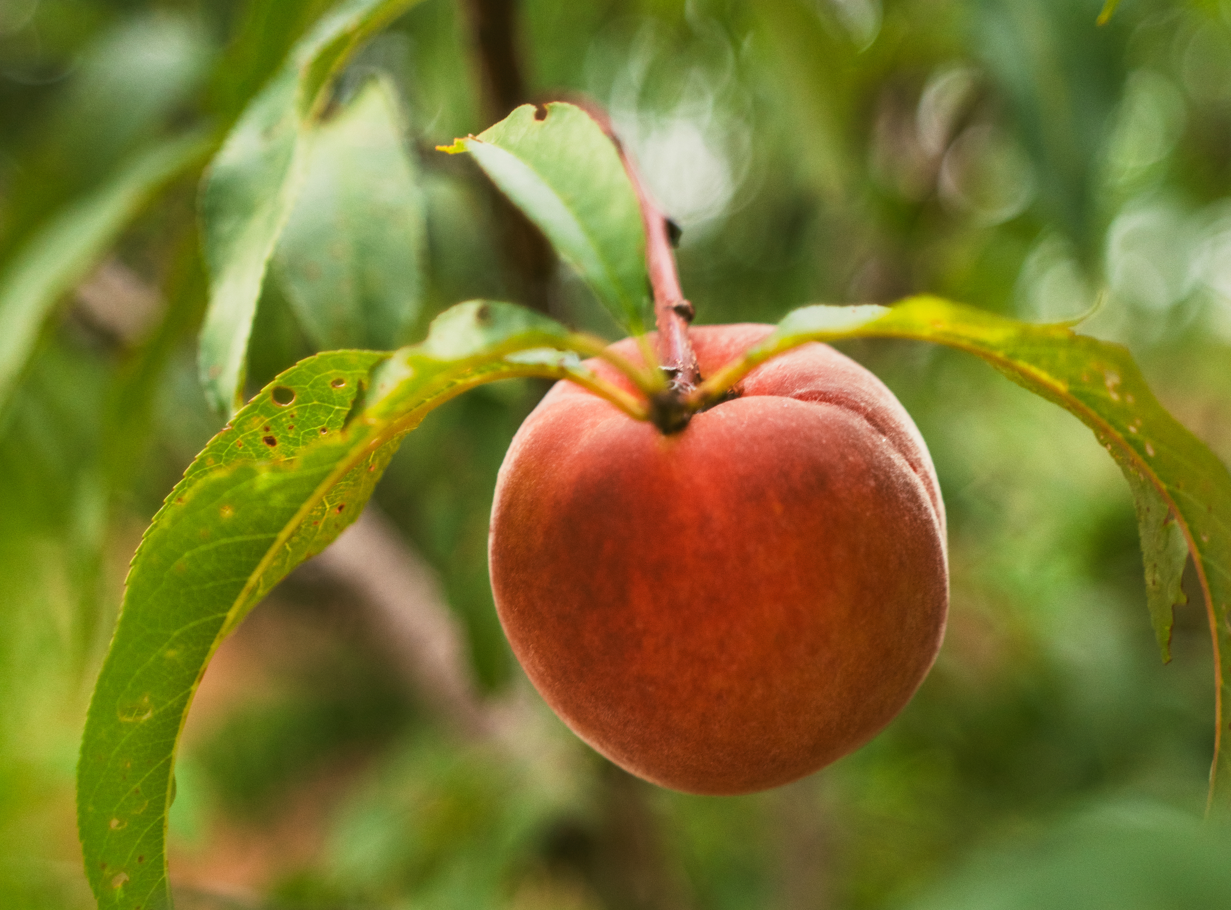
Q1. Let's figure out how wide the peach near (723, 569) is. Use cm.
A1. around 6.8 centimeters

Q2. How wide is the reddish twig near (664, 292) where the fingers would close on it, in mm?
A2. around 4 millimeters

